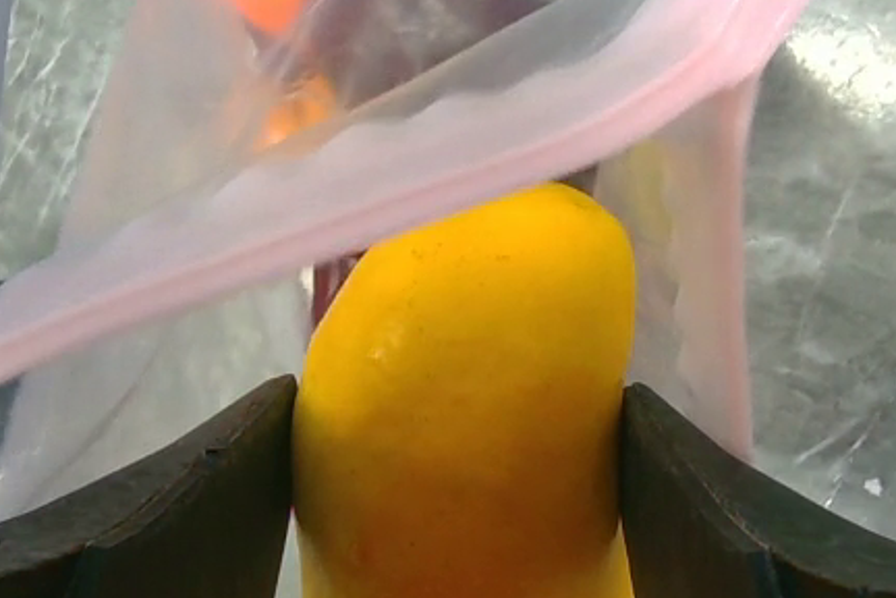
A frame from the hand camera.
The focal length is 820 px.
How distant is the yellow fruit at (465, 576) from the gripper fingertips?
1.4in

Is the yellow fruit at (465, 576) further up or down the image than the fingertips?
down

